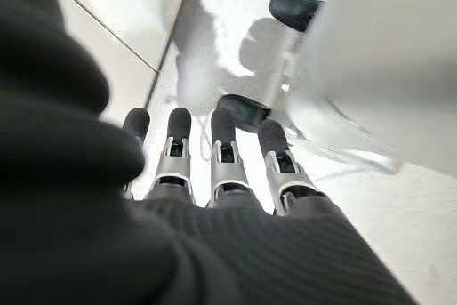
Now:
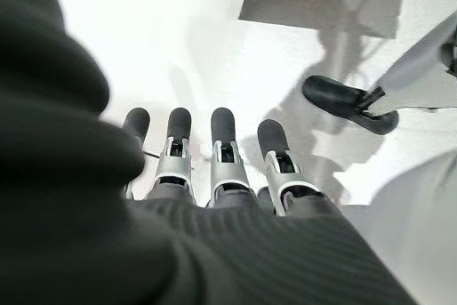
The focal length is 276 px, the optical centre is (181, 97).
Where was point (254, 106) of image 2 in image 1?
[223, 18]
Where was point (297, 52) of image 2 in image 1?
out of view
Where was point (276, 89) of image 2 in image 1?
[246, 1]
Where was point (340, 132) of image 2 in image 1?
[300, 44]
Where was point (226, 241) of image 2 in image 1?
on the gripper
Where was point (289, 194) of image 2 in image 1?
on the gripper
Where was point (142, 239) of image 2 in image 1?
on the gripper
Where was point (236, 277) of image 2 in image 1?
on the gripper
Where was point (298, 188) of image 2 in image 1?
on the gripper
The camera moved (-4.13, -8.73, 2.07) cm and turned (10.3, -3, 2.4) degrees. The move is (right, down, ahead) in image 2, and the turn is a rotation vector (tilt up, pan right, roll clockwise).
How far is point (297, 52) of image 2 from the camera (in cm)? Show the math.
In image 1: out of view, so can't triangulate
Estimated depth ~ 64.9 cm
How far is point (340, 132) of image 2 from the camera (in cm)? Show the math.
In image 1: (300, 44)
Lens distortion: too large to triangulate
Estimated depth ~ 57.2 cm
